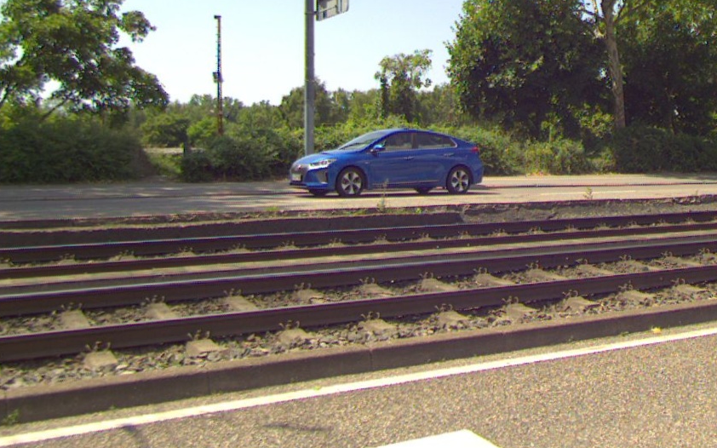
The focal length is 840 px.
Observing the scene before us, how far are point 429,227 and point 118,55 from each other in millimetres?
22009

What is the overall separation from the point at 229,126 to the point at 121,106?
529 centimetres

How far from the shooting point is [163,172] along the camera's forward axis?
23.4m

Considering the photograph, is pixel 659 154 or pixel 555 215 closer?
pixel 555 215

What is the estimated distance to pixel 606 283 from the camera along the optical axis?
7.90 metres

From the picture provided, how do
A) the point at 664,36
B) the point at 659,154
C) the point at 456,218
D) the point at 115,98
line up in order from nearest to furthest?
the point at 456,218 < the point at 115,98 < the point at 659,154 < the point at 664,36

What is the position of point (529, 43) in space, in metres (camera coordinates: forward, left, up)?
(30.57, -6.41, 6.47)

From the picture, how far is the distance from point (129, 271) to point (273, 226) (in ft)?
10.9

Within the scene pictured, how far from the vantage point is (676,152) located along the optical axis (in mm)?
30918

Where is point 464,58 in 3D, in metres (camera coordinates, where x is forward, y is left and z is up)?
(32.33, -4.20, 6.24)

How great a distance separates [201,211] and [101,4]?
71.0 ft

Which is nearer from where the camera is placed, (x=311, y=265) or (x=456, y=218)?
(x=311, y=265)

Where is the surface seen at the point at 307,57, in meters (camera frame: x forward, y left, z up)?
(24.33, 1.45, 4.64)

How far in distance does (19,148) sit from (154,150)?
16.6 ft

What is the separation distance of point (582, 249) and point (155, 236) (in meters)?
5.17

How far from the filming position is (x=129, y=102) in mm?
32256

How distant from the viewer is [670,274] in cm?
810

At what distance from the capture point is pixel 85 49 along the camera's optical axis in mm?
27594

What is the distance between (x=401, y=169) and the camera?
18.3 metres

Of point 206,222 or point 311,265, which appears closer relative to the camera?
point 311,265

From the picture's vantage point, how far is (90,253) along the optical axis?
884 cm

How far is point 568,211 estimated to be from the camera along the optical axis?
13344 millimetres

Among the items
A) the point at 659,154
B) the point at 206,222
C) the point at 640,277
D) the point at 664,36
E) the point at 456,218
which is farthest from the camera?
the point at 664,36
